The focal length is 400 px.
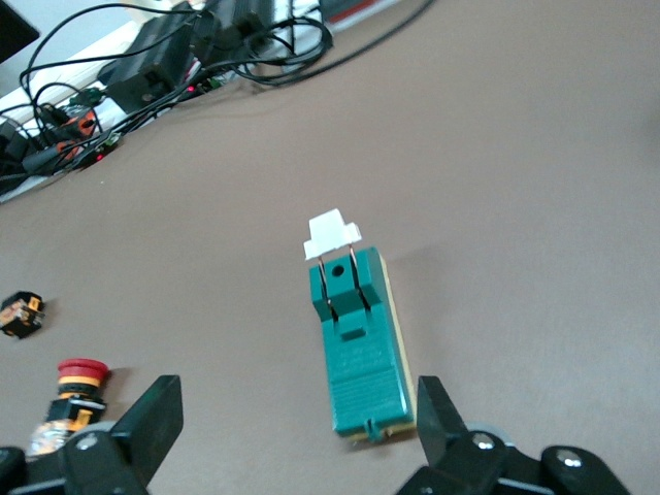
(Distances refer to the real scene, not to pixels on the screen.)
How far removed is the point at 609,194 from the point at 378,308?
168 mm

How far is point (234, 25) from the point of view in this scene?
1.934 ft

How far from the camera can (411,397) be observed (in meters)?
0.226

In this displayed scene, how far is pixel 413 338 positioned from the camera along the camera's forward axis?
0.258 metres

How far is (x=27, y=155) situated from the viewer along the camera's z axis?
739 millimetres

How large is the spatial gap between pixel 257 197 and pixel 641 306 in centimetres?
32.7

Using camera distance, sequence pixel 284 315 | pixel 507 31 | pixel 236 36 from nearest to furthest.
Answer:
1. pixel 284 315
2. pixel 507 31
3. pixel 236 36

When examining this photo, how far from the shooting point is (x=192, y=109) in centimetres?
60.4

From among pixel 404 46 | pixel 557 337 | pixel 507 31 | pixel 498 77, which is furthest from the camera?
pixel 404 46

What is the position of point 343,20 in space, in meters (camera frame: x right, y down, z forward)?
(0.015, -0.327, 0.560)

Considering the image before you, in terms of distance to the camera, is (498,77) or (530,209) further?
(498,77)

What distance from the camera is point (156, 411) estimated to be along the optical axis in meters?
0.128

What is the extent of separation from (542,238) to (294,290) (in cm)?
18.4

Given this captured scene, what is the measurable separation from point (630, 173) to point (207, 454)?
0.339 meters

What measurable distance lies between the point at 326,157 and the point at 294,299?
15.9 centimetres

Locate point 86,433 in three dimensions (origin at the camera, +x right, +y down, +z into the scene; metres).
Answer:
(-0.066, 0.049, 0.107)

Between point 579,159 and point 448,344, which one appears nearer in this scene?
point 448,344

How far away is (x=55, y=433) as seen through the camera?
307mm

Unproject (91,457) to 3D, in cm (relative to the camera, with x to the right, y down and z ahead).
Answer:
(-6.0, 5.1, 9.8)

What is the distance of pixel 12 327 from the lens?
0.434 metres

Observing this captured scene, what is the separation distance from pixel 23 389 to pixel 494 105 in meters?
0.525

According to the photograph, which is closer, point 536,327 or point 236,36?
point 536,327

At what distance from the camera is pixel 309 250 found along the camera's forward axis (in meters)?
0.263
